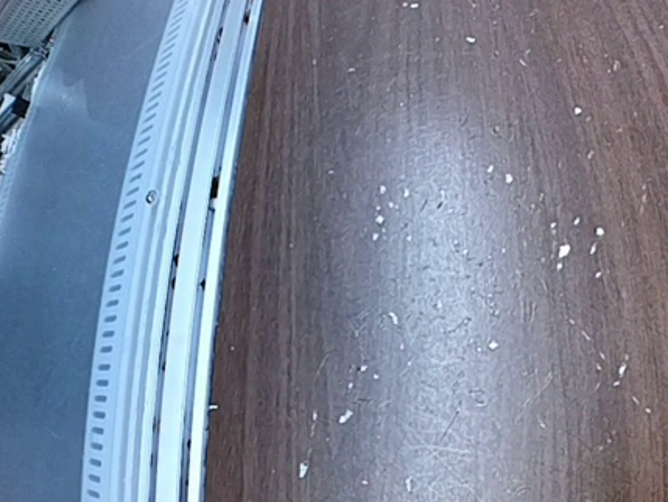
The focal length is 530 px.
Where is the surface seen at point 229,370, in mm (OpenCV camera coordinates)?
(-55, 62, 268)

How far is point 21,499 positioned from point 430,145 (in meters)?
0.44

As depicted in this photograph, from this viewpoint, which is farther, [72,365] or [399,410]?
[72,365]

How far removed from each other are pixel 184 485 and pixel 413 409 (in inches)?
5.71

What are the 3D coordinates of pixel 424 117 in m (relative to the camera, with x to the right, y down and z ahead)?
(0.043, -0.064, 0.245)

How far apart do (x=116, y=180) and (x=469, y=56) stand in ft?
0.98

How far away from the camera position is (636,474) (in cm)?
14.4

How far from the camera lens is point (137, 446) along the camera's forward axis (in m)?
0.29

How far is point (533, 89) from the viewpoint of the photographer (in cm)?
21.5

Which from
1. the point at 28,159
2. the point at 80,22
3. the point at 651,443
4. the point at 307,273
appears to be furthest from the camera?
the point at 80,22

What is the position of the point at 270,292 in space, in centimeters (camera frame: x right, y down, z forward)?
(-3.3, 2.1, 26.8)

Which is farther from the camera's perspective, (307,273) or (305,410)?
(307,273)

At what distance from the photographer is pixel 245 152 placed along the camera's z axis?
1.050 feet

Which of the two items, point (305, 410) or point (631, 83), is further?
point (305, 410)

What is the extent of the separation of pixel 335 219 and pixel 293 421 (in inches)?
3.88

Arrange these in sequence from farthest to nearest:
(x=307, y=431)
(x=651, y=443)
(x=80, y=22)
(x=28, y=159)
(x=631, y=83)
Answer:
1. (x=80, y=22)
2. (x=28, y=159)
3. (x=307, y=431)
4. (x=631, y=83)
5. (x=651, y=443)

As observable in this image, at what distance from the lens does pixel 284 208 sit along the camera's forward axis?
11.09 inches

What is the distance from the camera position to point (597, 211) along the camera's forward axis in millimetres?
182

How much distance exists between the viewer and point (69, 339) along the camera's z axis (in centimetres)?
38.1

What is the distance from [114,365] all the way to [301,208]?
17.3 cm

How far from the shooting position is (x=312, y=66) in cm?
30.9

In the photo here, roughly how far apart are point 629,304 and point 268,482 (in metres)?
0.18

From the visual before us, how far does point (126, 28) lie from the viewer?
1.746 feet
